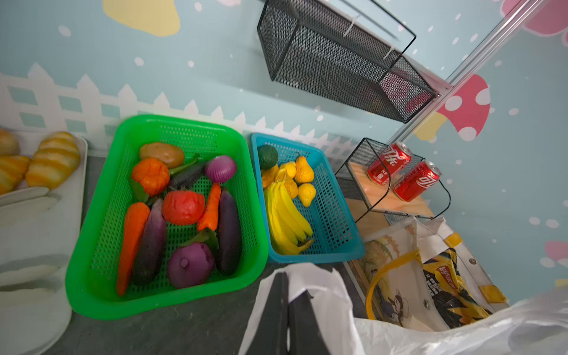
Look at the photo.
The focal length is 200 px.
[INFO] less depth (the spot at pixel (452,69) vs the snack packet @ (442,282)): the snack packet @ (442,282)
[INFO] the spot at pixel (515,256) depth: 21.0 inches
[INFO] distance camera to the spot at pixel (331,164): 32.5 inches
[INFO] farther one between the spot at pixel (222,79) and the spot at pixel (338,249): the spot at pixel (338,249)
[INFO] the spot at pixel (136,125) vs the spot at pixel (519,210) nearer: the spot at pixel (136,125)
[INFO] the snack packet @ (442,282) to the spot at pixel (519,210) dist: 14.0 inches
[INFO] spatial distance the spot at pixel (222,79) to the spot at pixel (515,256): 34.1 inches
